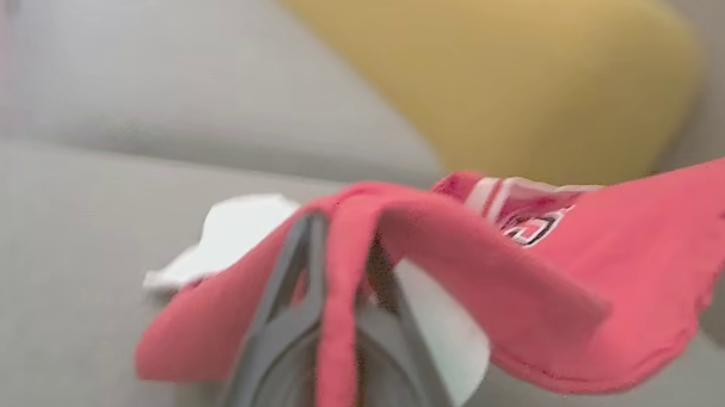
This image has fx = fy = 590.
Q1. Depth ordering question: the point at (454,67) in front of the point at (274,109) relative to the camera? (yes/no)
A1. No.

Q2. Looking at this photo, what's the depth of the point at (504,73)? Use a full sentence.
A2. The camera is separated from the point at (504,73) by 90.0 cm.

Q3. Next, the distance between the point at (504,73) and the point at (454,67). Use a full sentence.
A3. A straight line from the point at (504,73) to the point at (454,67) would be 11.2 cm long.

Q4. What is the distance between the camera and the point at (17,304)? Use a full sentence.
A4. Looking through the camera, the point at (17,304) is about 27.2 cm away.

